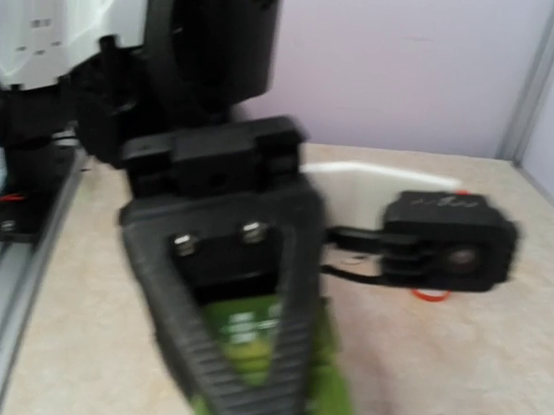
What is the depth value of the spot at (295,80)?
73.2 cm or so.

Distance of the spot at (289,212) from the lens?
Close to 14.6 cm.

Is distance camera to the spot at (471,131) smaller than 140 cm? (Y/N)
Y

Need depth of the spot at (265,241) from the camera.
Roughly 14.5 cm.

How far back from the lens is the spot at (145,360)?
About 36.0 cm from the camera.

